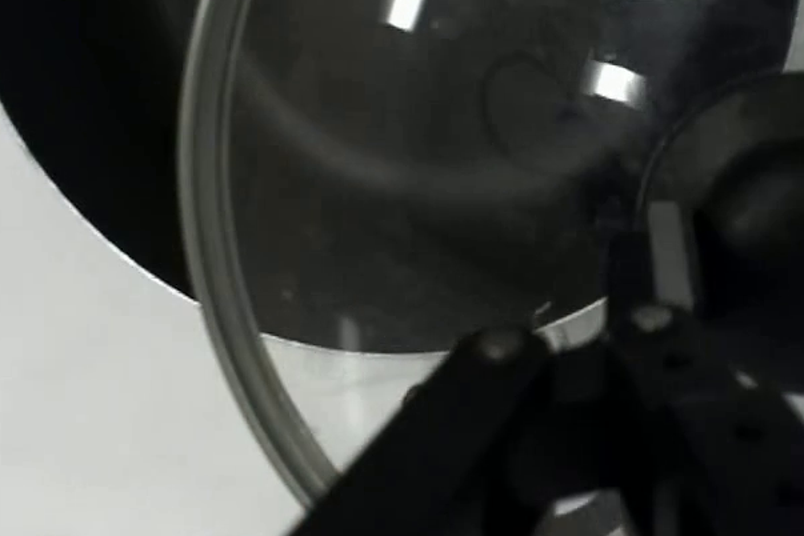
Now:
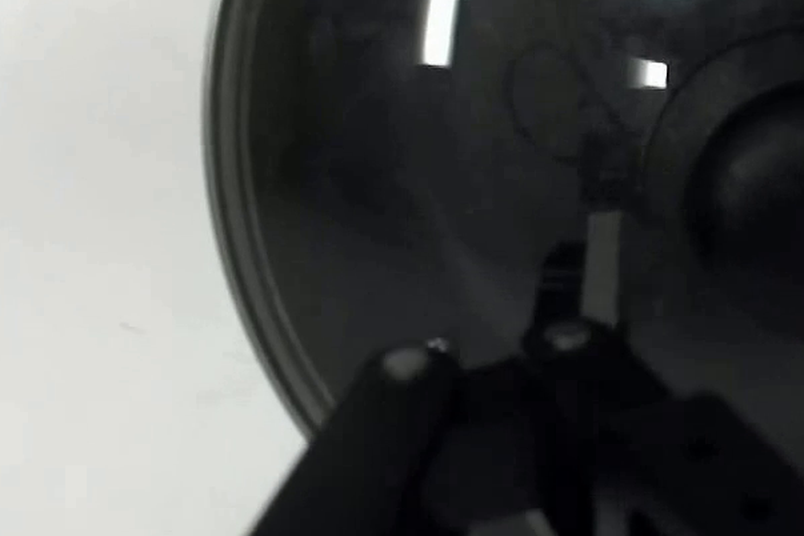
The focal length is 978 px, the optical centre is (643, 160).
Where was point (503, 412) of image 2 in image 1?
on the gripper
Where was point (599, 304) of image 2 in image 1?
on the gripper
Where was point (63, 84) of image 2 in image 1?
out of view
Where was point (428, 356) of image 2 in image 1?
on the gripper
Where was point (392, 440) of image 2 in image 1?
on the gripper
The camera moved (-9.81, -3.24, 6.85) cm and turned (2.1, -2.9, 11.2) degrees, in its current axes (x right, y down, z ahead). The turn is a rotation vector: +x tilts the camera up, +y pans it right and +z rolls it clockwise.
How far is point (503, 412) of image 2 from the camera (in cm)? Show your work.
Same point in image 1: it moves with the camera, so can't triangulate
Estimated depth ≈ 11.4 cm
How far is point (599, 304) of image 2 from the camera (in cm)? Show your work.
Same point in image 1: it moves with the camera, so can't triangulate
Estimated depth ≈ 13.0 cm
